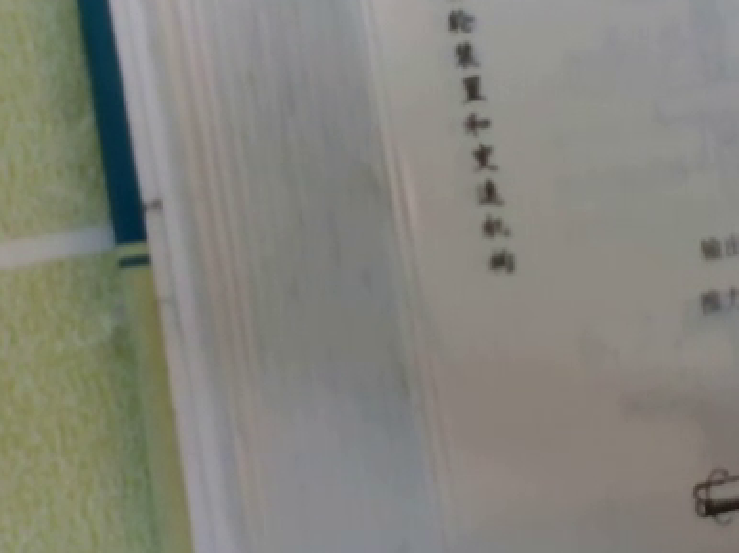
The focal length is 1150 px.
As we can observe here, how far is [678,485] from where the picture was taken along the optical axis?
0.139 metres

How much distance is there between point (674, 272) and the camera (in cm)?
14.1

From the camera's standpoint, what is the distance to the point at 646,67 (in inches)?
5.62

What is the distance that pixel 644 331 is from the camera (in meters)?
0.140

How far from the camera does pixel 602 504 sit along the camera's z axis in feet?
0.455

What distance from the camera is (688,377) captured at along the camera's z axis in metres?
0.140

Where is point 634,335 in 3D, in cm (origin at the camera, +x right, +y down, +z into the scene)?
(3.3, 0.7, 14.0)

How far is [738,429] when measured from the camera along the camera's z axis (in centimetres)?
14.0

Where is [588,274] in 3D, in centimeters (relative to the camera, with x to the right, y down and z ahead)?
(2.7, 0.0, 14.0)

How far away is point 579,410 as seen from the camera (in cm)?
13.9

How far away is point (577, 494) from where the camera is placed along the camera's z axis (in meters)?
0.139
